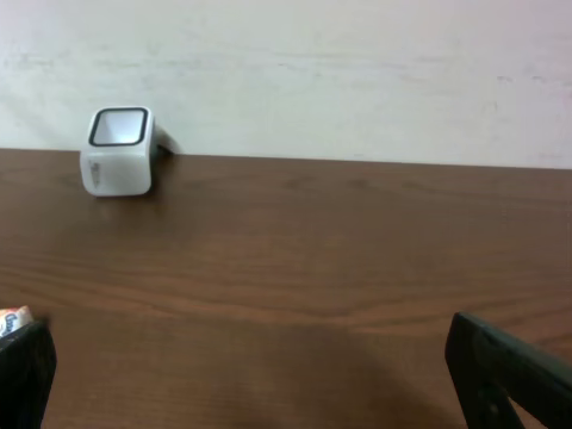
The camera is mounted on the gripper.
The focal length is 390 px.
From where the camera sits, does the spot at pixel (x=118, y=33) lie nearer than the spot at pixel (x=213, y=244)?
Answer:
no
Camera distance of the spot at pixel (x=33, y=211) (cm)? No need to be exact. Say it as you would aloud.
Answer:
forty-five centimetres
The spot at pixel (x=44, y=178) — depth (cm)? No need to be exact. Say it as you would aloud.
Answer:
fifty-three centimetres
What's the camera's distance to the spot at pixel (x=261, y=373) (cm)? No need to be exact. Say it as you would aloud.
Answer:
twenty-eight centimetres
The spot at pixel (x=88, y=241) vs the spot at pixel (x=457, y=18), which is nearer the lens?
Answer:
the spot at pixel (x=88, y=241)
